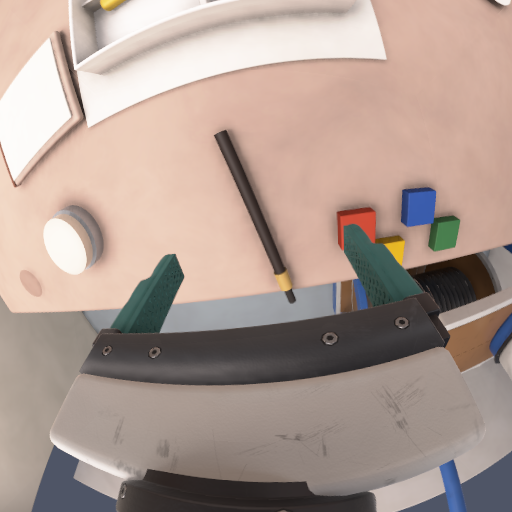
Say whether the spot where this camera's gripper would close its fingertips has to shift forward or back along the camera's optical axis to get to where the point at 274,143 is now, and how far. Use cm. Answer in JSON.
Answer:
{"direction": "forward", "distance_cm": 10.4}

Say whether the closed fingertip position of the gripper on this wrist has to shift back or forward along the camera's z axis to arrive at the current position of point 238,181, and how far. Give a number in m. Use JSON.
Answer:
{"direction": "forward", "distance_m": 0.113}

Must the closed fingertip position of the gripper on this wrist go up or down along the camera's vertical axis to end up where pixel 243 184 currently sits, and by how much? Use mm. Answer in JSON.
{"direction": "up", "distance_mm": 81}

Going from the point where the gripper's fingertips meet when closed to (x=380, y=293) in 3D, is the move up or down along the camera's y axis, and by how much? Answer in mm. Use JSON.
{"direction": "down", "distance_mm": 18}

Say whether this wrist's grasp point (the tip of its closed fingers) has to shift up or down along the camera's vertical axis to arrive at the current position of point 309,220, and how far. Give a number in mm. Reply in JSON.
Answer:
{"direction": "up", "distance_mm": 44}

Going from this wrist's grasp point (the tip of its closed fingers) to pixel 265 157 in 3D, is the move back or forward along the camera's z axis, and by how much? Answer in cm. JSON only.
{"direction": "forward", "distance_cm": 11.3}

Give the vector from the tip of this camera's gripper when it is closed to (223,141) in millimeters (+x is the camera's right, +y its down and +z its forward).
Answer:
(-38, -126, 90)

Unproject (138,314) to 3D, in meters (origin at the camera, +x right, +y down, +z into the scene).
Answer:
(-0.057, 0.028, 0.103)

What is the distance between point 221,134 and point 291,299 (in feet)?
0.814

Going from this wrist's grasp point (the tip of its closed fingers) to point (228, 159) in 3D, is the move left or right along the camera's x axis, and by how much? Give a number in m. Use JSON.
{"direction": "left", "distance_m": 0.033}

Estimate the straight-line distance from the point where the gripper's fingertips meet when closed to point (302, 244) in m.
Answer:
0.181

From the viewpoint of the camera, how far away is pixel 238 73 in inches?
8.44

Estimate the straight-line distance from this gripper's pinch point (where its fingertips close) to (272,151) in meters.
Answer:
0.164

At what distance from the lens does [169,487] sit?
0.084ft

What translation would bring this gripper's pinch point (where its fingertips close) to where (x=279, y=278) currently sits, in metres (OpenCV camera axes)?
(0.031, 0.034, 0.176)

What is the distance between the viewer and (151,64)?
0.200m

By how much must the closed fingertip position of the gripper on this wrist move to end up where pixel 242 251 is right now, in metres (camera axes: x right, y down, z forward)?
(-0.021, -0.004, 0.178)

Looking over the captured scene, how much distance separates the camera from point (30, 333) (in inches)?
37.83
